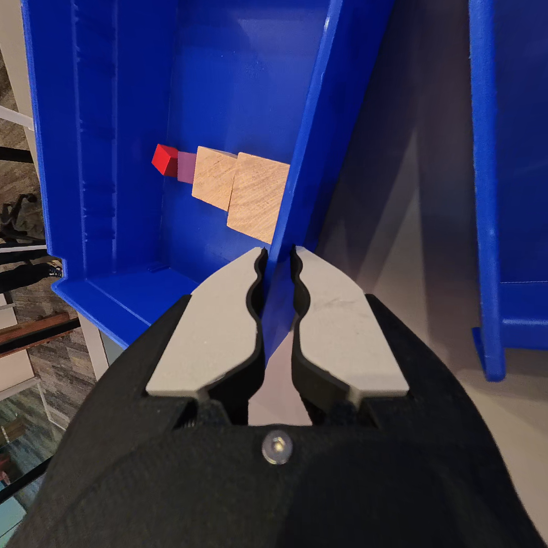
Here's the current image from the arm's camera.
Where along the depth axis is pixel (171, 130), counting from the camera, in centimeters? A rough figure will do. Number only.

25

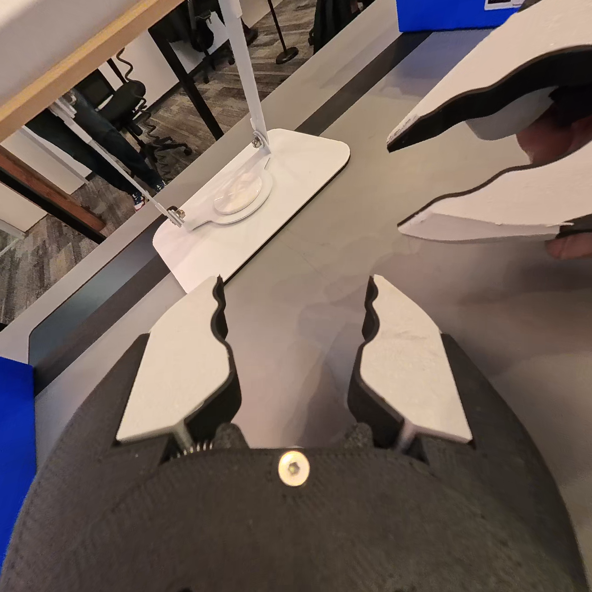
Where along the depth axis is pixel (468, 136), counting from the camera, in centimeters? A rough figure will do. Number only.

21

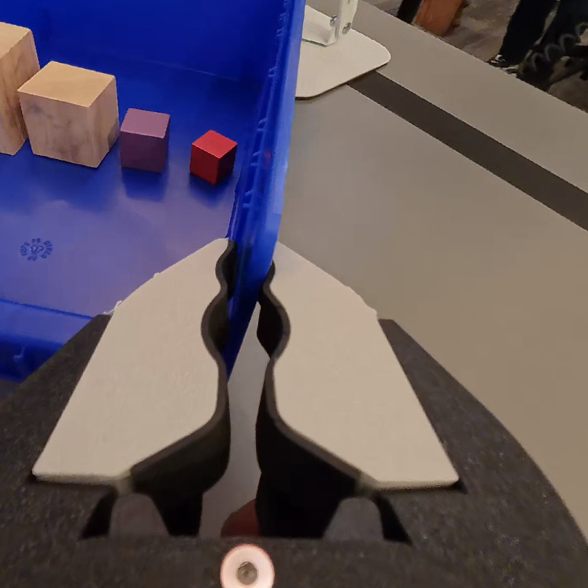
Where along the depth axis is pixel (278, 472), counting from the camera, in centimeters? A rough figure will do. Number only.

7

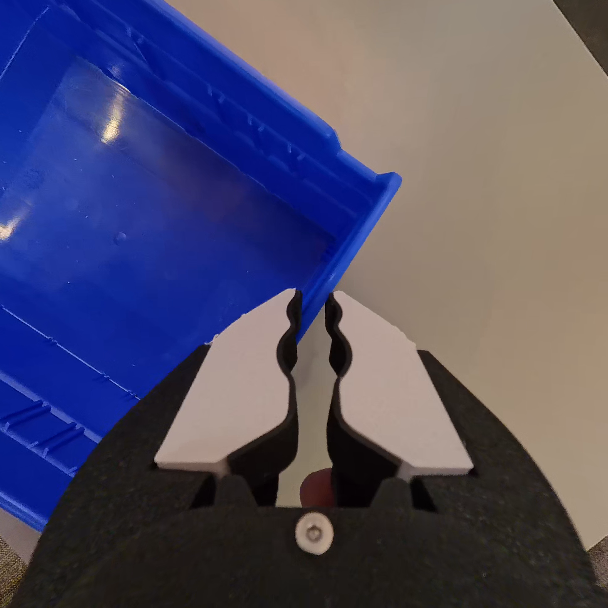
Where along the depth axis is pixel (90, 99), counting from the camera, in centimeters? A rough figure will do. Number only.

23

